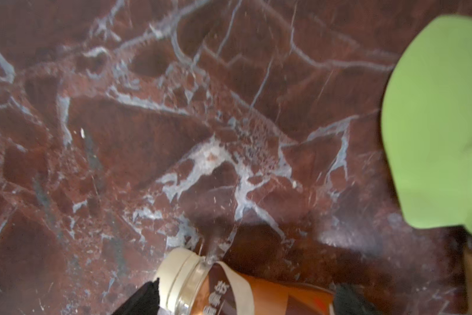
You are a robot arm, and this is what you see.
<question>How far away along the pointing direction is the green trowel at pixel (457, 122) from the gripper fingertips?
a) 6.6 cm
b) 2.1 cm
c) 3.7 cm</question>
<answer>c) 3.7 cm</answer>
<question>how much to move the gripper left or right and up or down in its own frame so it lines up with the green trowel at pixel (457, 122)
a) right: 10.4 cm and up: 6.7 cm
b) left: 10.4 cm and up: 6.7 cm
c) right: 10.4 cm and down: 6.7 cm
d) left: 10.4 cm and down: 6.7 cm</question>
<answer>a) right: 10.4 cm and up: 6.7 cm</answer>
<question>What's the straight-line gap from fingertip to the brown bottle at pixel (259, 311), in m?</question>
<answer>0.015 m.</answer>
